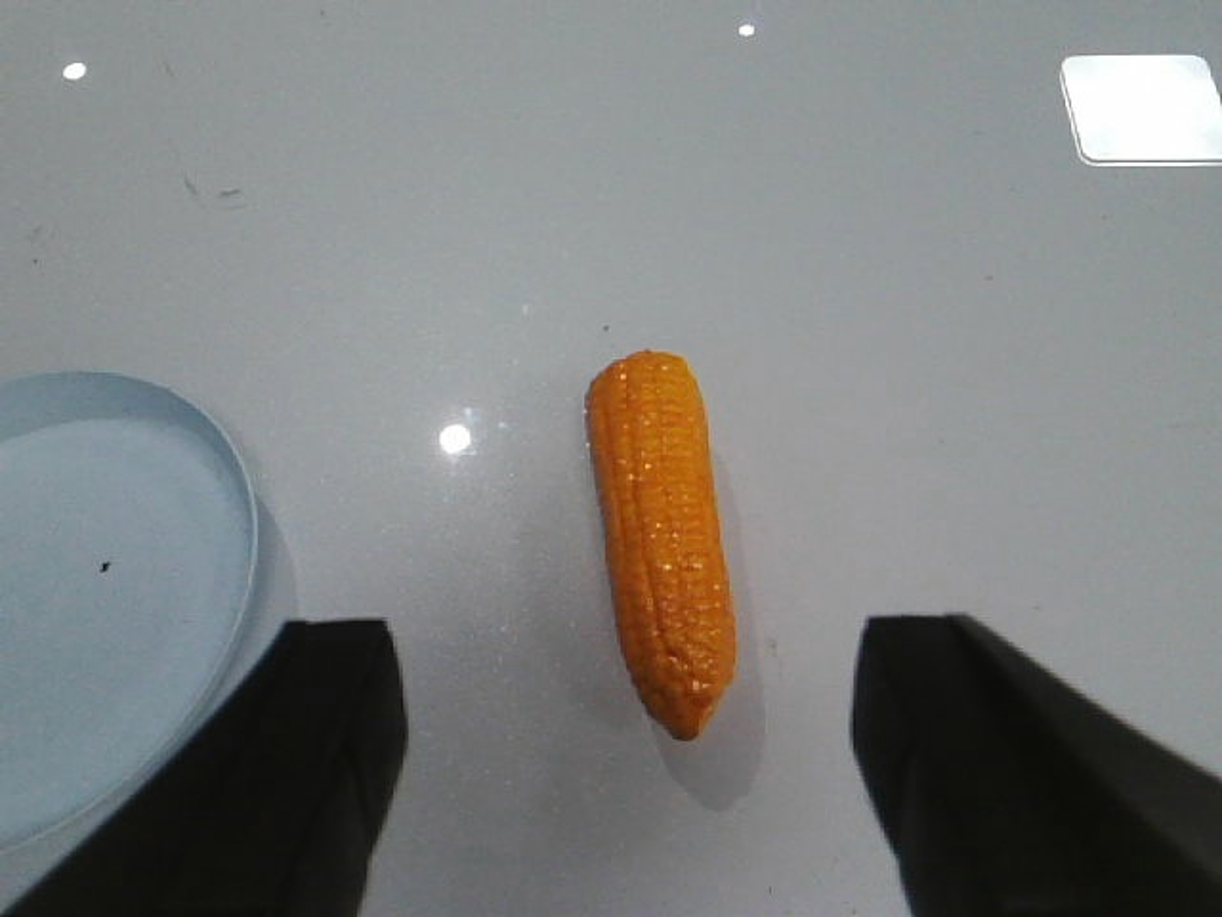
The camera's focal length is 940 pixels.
Direction check: does moving the plate at [128, 520] to the corn mean going left or right in the image?
right
Is the corn too wide to fit between the fingers when they open to 90 mm?
no
